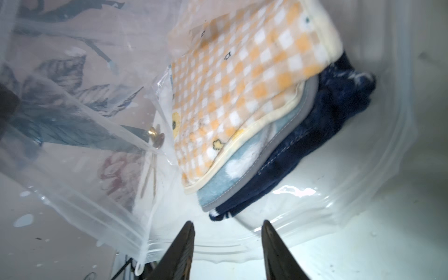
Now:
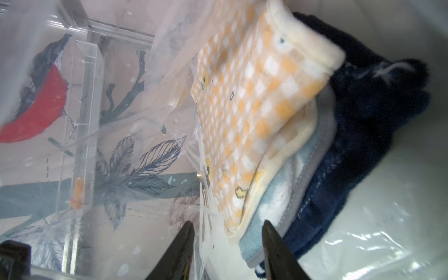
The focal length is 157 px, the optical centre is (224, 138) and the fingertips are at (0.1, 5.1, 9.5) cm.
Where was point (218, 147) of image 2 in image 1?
[197, 102]
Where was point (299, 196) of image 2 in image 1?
[265, 156]
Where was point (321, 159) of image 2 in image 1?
[291, 130]
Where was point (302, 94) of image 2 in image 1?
[303, 72]
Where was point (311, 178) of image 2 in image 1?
[279, 144]
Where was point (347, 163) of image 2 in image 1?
[311, 136]
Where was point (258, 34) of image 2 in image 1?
[281, 6]
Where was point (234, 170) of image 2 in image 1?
[214, 125]
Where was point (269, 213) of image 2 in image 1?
[236, 167]
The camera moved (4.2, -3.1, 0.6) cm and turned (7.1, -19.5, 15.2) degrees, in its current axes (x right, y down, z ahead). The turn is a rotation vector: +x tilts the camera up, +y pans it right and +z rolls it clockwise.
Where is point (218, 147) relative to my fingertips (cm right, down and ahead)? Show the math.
Same point in image 1: (197, 102)
Lens distortion: small
Corrected for the turn = (197, 102) rotated by (-7.1, 19.5, -15.2) degrees = (245, 123)
Shift in x = 245 - 218 = 27 px
Pixels from centre = 245 - 224 = 21 px
Depth = (focal length * move right - pixels from centre * move ahead) / shift = (157 * 4.2 - 21 * 0.6) / 27 = (659.4 - 12.6) / 27 = 646.8 / 27 = 24.0 cm
Right of the camera = (x - centre x) * depth / focal length = (218 - 224) * 24.0 / 157 = -0.9 cm
Down from the camera = (y - centre y) * depth / focal length = (147 - 138) * 24.0 / 157 = 1.4 cm
Offset = (right, down, depth) - fingertips = (-0.9, 1.4, 24.0) - (0.1, 5.1, 9.5) = (-1.0, -3.7, 14.5) cm
Between the fingers? no
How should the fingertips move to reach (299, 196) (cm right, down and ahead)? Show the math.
Same point in image 1: (265, 156)
Lens distortion: small
Corrected for the turn = (265, 156) rotated by (-7.1, 19.5, -15.2) degrees = (339, 159)
Shift in x = 339 - 299 = 40 px
Pixels from centre = 339 - 224 = 115 px
Depth = (focal length * move right - pixels from centre * move ahead) / shift = (157 * 4.2 - 115 * 0.6) / 40 = (659.4 - 69) / 40 = 590.4 / 40 = 14.8 cm
Right of the camera ~ 7.1 cm
Down from the camera ~ 5.1 cm
Offset = (right, down, depth) - fingertips = (7.1, 5.1, 14.8) - (0.1, 5.1, 9.5) = (7.0, 0.0, 5.3) cm
Between the fingers? no
